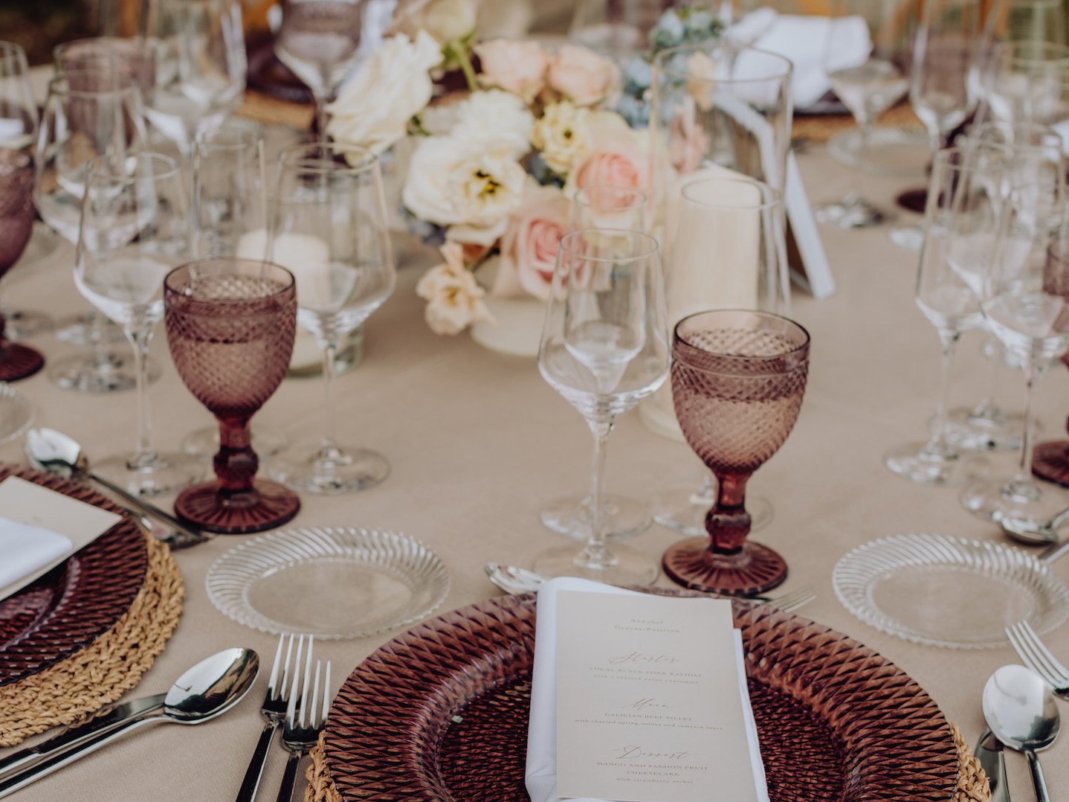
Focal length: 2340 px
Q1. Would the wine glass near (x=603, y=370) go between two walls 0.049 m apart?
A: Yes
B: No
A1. B

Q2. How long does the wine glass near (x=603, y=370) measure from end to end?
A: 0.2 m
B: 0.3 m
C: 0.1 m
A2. A

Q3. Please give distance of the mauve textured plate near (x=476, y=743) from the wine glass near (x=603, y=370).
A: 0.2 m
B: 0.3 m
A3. B

